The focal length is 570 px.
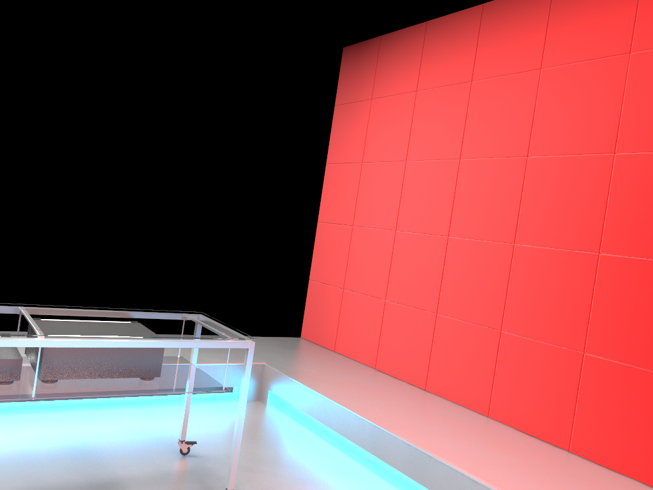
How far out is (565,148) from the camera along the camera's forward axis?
3020mm

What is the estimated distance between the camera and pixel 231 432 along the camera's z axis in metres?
3.10

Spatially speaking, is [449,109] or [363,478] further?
[449,109]

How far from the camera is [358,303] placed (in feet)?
14.0

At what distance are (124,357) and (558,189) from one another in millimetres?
2309

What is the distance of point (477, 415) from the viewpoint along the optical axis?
325 centimetres

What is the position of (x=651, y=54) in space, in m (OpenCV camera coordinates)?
(1.56, -0.91, 2.71)

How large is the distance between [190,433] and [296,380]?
27.7 inches

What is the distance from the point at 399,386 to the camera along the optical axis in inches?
143

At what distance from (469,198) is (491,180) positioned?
186 millimetres

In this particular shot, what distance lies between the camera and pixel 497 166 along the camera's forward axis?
3.37 m

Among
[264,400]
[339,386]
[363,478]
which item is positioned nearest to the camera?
[363,478]

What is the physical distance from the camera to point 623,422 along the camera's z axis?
103 inches

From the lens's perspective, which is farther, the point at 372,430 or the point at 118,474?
the point at 372,430

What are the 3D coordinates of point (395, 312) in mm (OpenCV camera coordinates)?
(481, 468, 3933)

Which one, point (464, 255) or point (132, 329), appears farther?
point (464, 255)

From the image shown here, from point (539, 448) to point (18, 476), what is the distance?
235cm

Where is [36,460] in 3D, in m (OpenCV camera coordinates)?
(-1.25, 0.93, 2.43)

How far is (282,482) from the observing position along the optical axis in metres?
2.57

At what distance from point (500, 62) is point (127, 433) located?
297cm

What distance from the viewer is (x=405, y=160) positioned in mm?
4021

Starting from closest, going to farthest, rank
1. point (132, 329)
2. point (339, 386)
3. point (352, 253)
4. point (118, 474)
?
point (132, 329), point (118, 474), point (339, 386), point (352, 253)

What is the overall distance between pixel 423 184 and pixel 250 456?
207cm
